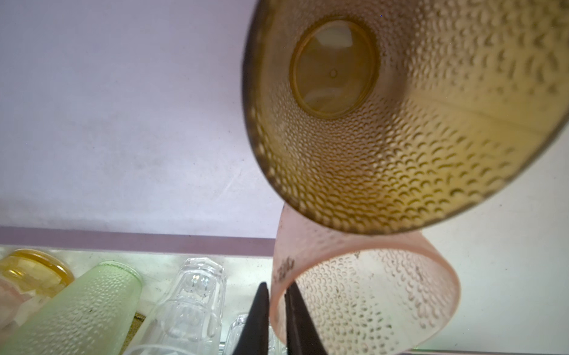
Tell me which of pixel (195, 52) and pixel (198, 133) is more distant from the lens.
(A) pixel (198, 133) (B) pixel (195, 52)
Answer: A
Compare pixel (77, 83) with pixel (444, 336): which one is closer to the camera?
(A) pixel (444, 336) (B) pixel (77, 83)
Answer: B
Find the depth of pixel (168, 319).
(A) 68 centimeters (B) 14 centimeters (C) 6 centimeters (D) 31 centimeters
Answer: B
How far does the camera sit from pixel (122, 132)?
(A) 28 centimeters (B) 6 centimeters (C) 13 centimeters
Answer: C
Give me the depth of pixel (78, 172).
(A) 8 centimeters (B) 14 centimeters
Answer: B
